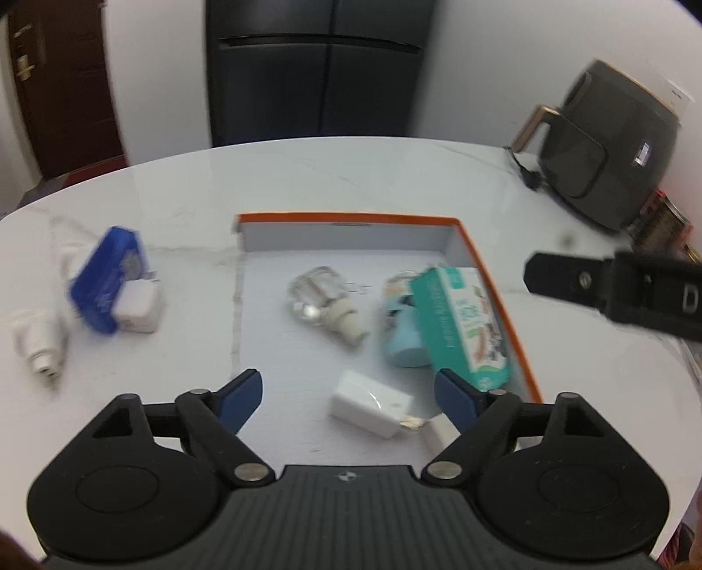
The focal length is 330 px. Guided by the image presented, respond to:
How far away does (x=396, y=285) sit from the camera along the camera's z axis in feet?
0.900

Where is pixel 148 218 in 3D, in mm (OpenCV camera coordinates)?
(-251, -102, 345)

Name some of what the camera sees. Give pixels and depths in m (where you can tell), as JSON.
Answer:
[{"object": "teal carton", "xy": [461, 320], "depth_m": 0.215}, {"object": "table", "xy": [351, 176], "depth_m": 0.444}, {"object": "pale blue bottle", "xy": [404, 347], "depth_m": 0.242}, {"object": "white adapter", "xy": [138, 307], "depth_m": 0.239}, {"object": "white charger", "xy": [373, 408], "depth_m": 0.204}, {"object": "clear glass bulb", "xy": [323, 303]}]

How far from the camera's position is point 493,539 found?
1.55 inches

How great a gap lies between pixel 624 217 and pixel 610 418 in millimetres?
431

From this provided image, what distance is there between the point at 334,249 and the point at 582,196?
0.473 metres

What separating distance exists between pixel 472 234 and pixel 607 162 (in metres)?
0.311

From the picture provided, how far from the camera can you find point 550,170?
510mm

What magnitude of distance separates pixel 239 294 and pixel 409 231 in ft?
0.602

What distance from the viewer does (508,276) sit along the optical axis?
14.31 inches

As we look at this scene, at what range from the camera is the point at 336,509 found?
0.162 feet

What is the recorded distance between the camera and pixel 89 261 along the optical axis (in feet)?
0.725

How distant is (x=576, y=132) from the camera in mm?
414

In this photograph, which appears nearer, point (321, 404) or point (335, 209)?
point (321, 404)

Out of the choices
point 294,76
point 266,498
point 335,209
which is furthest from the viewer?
point 294,76

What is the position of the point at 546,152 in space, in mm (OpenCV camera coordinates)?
(385, -289, 509)

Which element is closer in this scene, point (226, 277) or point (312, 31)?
point (226, 277)

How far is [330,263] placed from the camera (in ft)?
1.078
